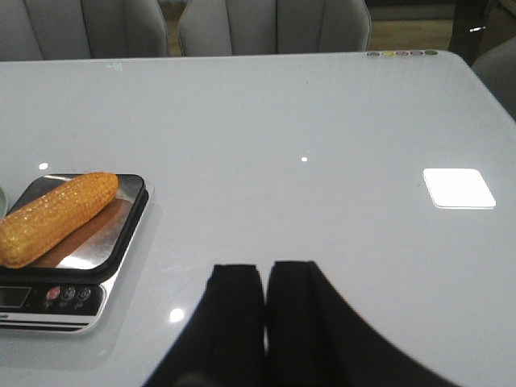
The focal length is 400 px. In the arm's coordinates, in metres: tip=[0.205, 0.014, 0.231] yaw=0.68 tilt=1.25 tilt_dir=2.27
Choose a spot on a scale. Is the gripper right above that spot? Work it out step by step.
Scale: at (60, 293)
Where the gripper would land: (265, 293)
Offset right in the picture ≈ -0.198 m
Offset up in the picture ≈ 0.151 m
Picture right, in the arm's axes = (cos(yaw), sin(yaw)) = (cos(0.68), sin(0.68)) = (0.778, 0.629)
Picture up, in the arm's axes = (-sin(yaw), cos(yaw)) = (-0.629, 0.778)
Move = offset right × picture right + offset up × picture up = -0.198 × (0.778, 0.629) + 0.151 × (-0.629, 0.778) = (-0.249, -0.007) m
New position = tip + move = (0.205, 0.014) + (-0.249, -0.007) = (-0.044, 0.007) m
Length of the move = √((-0.249)² + (-0.007)²) = 0.249 m
Lined up (within 0.02 m)? 0.249 ≥ 0.02, so no
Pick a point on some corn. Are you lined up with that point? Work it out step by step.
Corn: at (31, 230)
Where the gripper would land: (265, 293)
Offset right in the picture ≈ -0.220 m
Offset up in the picture ≈ 0.187 m
Picture right, in the arm's axes = (cos(yaw), sin(yaw)) = (cos(0.68), sin(0.68)) = (0.778, 0.629)
Picture up, in the arm's axes = (-sin(yaw), cos(yaw)) = (-0.629, 0.778)
Move = offset right × picture right + offset up × picture up = -0.220 × (0.778, 0.629) + 0.187 × (-0.629, 0.778) = (-0.289, 0.007) m
New position = tip + move = (0.205, 0.014) + (-0.289, 0.007) = (-0.084, 0.021) m
Length of the move = √((-0.289)² + 0.007²) = 0.289 m
Lined up (within 0.02 m)? 0.289 ≥ 0.02, so no
